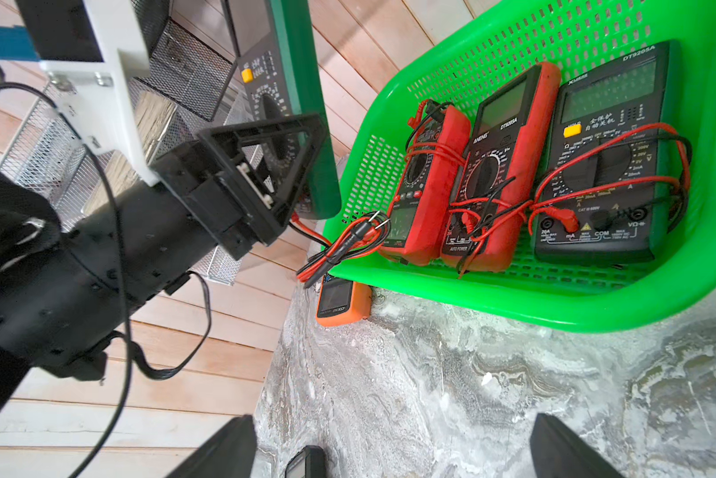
How far are the fingers' ends from the red clamp meter @ x=512, y=119 (centimetres)?
I estimate 28.0cm.
What is the current distance between the fingertips and the dark multimeter @ x=622, y=97 (centimetres)?
I estimate 27.9cm.
